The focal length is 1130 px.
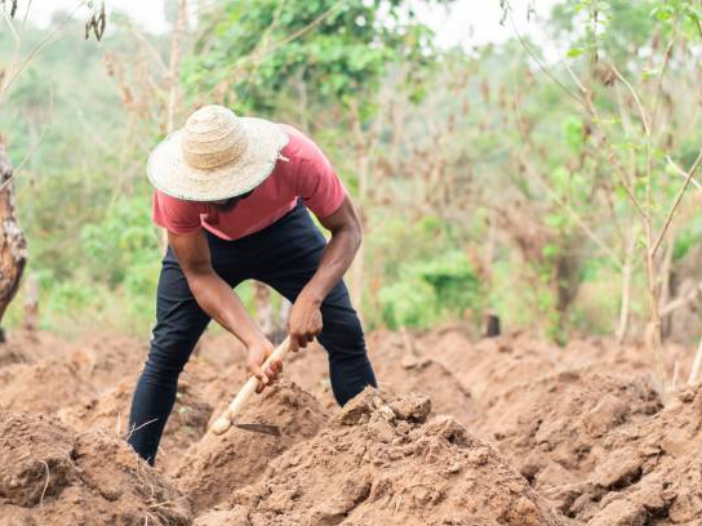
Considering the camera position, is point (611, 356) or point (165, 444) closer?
point (165, 444)

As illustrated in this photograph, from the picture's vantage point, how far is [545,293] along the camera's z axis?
518 inches

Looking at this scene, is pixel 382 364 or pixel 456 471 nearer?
pixel 456 471

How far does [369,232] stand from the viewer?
13954 mm

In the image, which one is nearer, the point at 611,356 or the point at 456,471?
the point at 456,471

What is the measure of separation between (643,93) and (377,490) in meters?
6.43

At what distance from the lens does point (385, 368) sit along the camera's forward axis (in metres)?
8.42

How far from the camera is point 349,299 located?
4523 mm

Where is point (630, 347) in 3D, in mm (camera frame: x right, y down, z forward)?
(2507, 758, 10160)

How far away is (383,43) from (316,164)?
6.20 metres

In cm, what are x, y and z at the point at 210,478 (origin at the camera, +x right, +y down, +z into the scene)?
(-52, 81, 422)

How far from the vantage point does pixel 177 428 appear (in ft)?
17.9

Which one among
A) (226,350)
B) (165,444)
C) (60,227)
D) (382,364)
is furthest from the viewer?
(60,227)

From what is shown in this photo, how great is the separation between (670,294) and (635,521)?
9815 mm

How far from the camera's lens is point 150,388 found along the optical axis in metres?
4.34

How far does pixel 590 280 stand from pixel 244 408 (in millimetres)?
10320

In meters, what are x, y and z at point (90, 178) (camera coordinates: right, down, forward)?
(-3.52, -1.14, 15.30)

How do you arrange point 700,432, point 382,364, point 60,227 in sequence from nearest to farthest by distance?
point 700,432
point 382,364
point 60,227

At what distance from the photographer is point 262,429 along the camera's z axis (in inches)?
168

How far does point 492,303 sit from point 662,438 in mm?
10841

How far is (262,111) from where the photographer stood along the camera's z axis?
33.6 feet

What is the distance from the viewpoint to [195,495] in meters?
4.14

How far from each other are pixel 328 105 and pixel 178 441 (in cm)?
639
